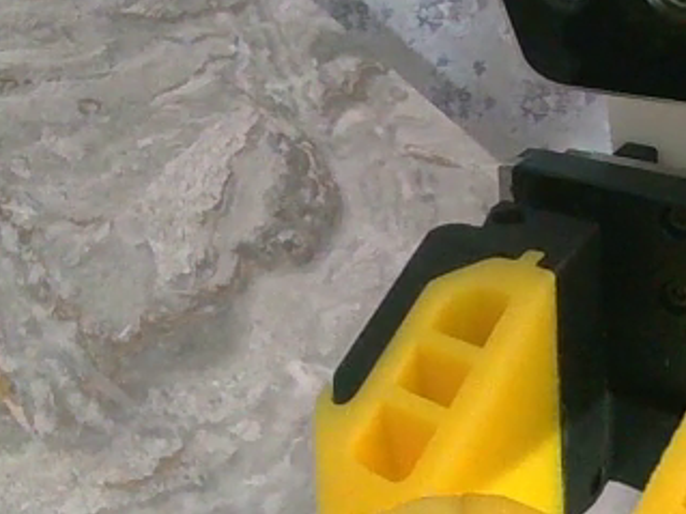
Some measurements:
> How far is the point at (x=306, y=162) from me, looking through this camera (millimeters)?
I'd estimate 554 mm.
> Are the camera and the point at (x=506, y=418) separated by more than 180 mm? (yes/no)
no
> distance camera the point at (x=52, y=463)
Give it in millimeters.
Maybe 376 mm.
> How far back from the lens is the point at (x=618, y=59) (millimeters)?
Roughly 126 mm.
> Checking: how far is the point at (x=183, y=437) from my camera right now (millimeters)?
I'd say 410 mm.
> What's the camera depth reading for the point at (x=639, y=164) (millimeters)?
The point at (x=639, y=164) sits about 147 mm away.
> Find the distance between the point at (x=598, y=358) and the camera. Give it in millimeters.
Maybe 153 mm.
